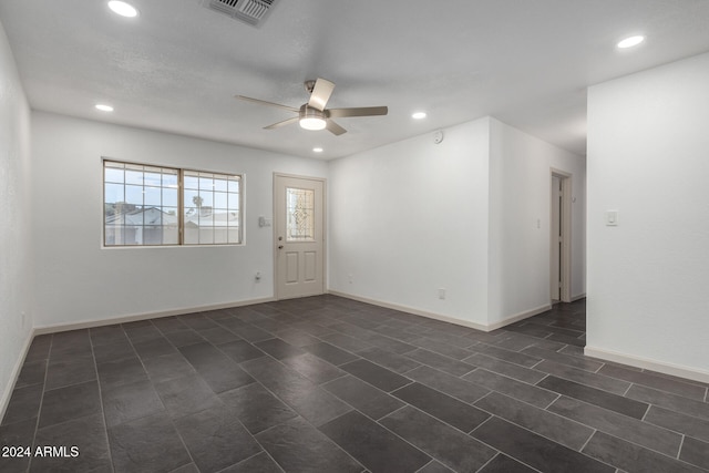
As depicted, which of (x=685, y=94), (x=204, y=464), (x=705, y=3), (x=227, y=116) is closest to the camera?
(x=204, y=464)

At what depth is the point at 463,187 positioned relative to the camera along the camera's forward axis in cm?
420

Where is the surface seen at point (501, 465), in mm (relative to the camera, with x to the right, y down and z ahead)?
(734, 1147, 1681)

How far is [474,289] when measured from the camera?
4.09 metres

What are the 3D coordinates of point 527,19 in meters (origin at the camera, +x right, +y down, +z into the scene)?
(1.11, -1.39, 2.16)

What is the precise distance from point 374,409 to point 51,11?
3265 millimetres

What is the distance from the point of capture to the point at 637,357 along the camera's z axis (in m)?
2.89

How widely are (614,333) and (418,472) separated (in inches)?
97.3

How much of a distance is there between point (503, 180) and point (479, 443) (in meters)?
3.16

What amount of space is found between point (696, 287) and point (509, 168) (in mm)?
2170

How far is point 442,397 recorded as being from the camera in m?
2.38

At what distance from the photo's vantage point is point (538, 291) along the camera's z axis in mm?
4836

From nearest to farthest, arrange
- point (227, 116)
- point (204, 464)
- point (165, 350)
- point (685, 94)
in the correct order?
1. point (204, 464)
2. point (685, 94)
3. point (165, 350)
4. point (227, 116)

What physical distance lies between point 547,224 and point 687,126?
242 cm

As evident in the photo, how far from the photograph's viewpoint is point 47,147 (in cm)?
386

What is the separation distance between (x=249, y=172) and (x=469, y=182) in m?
3.37

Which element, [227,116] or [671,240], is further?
[227,116]

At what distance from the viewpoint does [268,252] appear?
564 centimetres

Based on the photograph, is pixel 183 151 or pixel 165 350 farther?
pixel 183 151

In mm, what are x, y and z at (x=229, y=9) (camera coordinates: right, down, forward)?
(-767, -1398, 2068)

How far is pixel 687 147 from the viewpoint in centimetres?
265

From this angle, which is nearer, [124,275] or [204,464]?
[204,464]

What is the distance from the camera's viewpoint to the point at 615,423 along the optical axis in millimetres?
2043
